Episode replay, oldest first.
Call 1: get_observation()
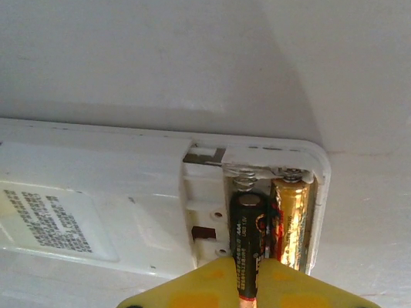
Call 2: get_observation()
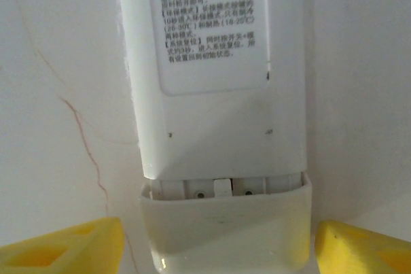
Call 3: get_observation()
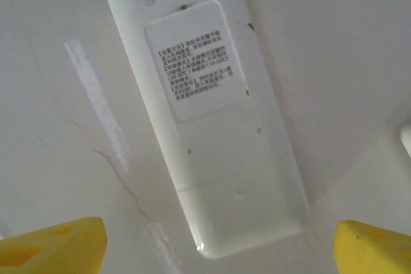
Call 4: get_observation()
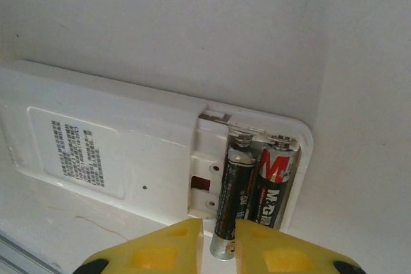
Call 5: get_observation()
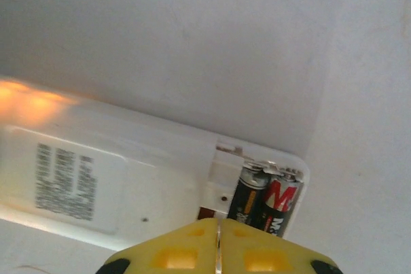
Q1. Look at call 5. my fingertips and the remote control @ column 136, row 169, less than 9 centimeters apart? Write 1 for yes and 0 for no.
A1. 1

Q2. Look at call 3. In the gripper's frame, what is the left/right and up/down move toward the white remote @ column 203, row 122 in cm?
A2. Left by 0.6 centimeters, then up by 2.9 centimeters

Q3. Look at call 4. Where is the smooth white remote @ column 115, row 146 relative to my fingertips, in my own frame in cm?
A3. Left by 3.7 centimeters, then up by 2.6 centimeters, then forward by 1.4 centimeters

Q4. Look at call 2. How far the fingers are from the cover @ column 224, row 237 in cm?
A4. 0.8 centimeters

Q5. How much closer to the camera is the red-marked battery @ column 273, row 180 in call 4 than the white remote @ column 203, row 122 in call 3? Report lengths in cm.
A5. 2.3 centimeters

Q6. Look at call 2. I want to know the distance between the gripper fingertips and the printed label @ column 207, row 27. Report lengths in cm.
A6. 6.7 centimeters

